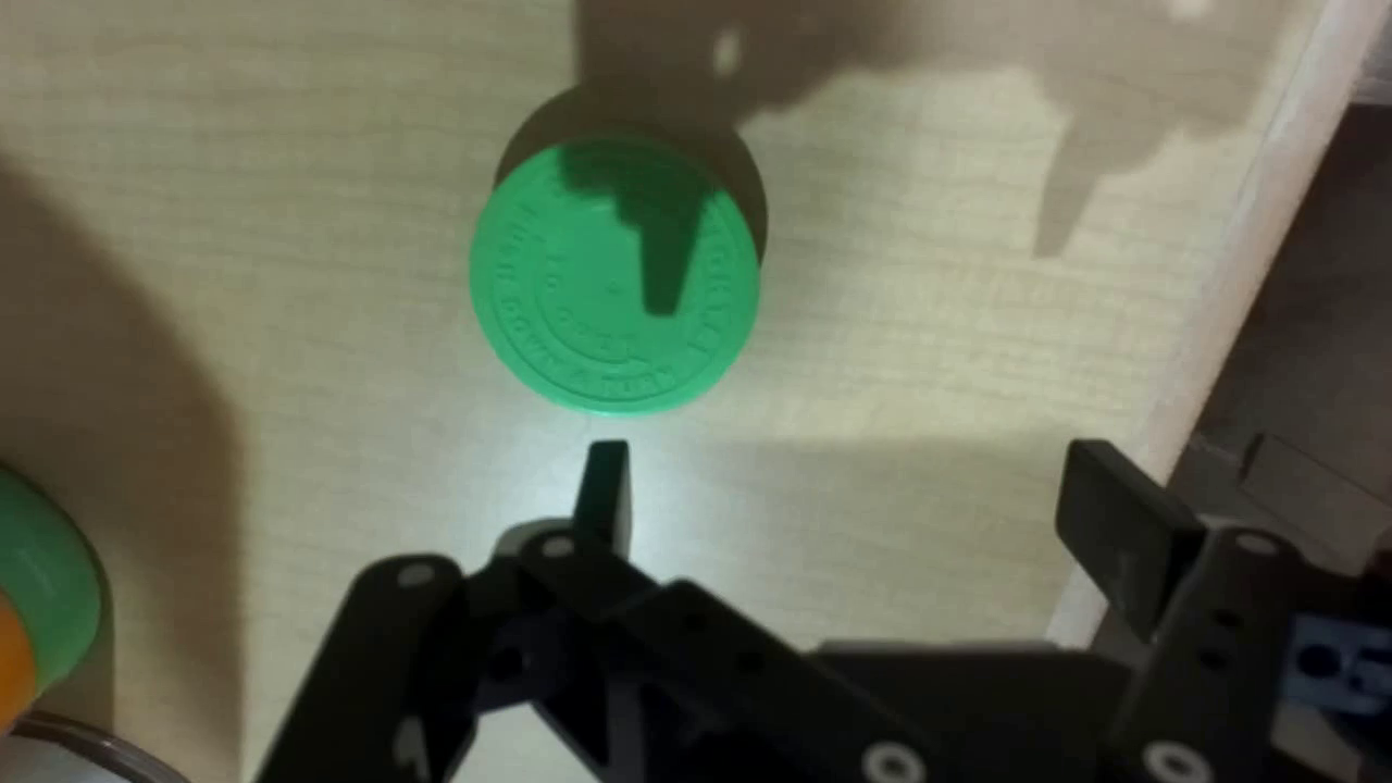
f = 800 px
1. So how far away from us is the green lid located at x=614, y=277 in this picture, in centimeters? A rough figure will do.
about 19 cm
2. Tell me the width of the green lid located at x=614, y=277 in the real world. (Unit: centimeters) A rough figure will do.
about 7 cm
